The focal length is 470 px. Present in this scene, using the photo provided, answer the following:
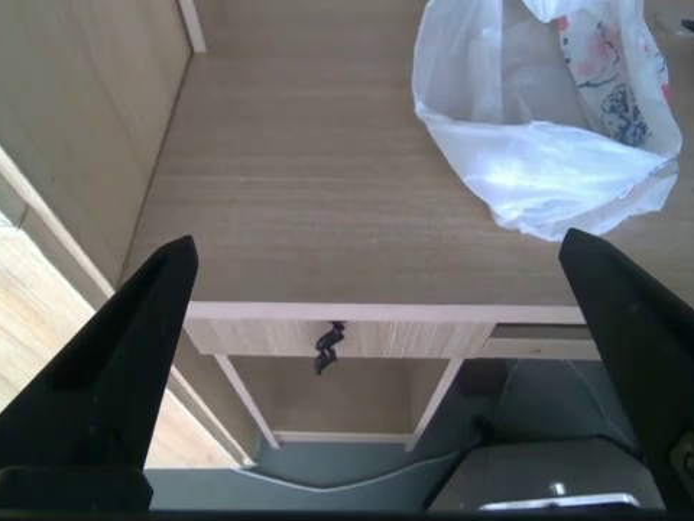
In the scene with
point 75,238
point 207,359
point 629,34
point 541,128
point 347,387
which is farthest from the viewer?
point 347,387

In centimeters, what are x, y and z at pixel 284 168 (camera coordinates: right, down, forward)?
(-6.1, -8.6, 46.2)

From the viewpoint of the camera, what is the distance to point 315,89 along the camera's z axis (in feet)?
1.744

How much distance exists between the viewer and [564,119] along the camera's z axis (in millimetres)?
506

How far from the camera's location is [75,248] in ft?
1.086

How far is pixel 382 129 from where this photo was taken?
49.8 cm

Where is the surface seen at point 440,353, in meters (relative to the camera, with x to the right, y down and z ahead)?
(0.096, 0.098, 0.506)

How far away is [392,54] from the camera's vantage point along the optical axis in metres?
0.572

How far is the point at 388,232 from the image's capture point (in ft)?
1.384

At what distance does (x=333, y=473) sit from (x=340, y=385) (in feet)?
0.629

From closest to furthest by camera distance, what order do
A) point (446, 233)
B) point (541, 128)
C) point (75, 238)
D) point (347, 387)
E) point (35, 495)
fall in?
point (35, 495)
point (75, 238)
point (541, 128)
point (446, 233)
point (347, 387)

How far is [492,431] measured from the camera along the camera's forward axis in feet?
3.375

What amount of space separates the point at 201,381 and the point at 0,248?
0.352 m

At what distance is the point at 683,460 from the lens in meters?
0.086

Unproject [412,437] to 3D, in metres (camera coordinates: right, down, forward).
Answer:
(0.122, 0.335, 0.911)

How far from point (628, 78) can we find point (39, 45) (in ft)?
1.573

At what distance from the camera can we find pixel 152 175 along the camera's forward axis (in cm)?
45.4

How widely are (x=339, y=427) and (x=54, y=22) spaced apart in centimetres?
79.1

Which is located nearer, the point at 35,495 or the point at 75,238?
the point at 35,495

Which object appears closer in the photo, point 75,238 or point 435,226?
point 75,238

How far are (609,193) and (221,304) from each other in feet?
1.039

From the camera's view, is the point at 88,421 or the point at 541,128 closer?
the point at 88,421

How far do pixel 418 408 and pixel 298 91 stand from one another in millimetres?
563
